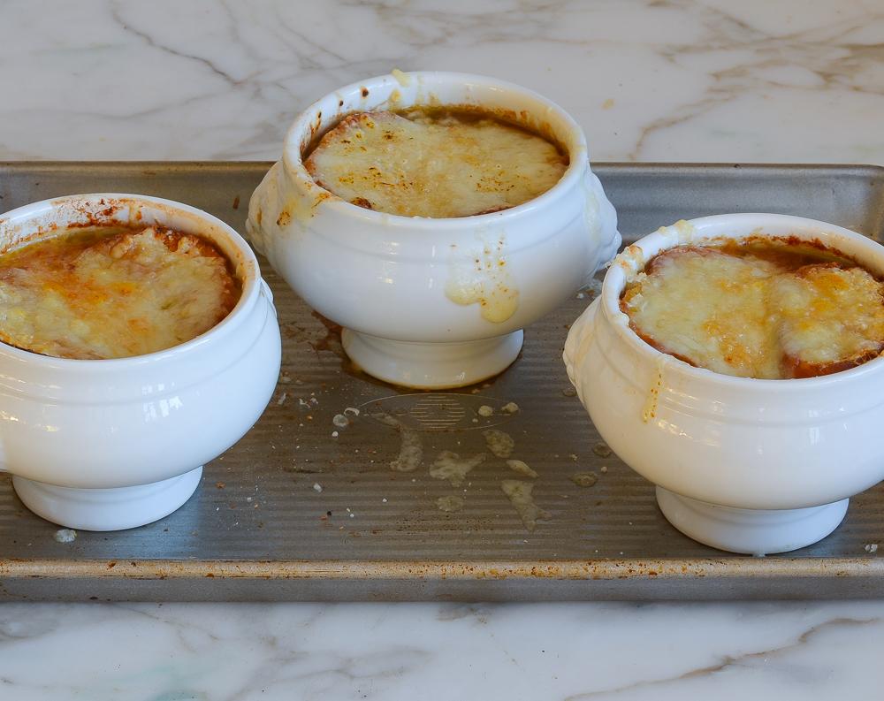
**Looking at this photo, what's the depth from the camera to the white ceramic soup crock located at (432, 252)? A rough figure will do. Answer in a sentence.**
Measured from the camera, the white ceramic soup crock located at (432, 252) is 76 centimeters away.

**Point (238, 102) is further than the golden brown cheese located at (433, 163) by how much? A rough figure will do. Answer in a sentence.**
Relative to the camera, point (238, 102) is deeper than the golden brown cheese located at (433, 163) by 26 centimeters.

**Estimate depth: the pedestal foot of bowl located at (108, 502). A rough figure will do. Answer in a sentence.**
The pedestal foot of bowl located at (108, 502) sits 73 centimeters from the camera.

